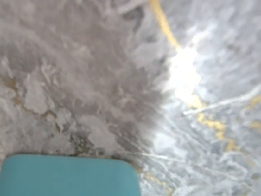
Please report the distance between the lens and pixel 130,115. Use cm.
I'd estimate 6.2 cm.
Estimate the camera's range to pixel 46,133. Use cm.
That's 6.1 cm.
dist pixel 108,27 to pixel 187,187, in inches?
My estimate is 2.5 in.
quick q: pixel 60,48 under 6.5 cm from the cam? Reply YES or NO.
YES.
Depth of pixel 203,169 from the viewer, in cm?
Close to 7.9 cm.
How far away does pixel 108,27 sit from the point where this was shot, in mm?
48 mm or so.
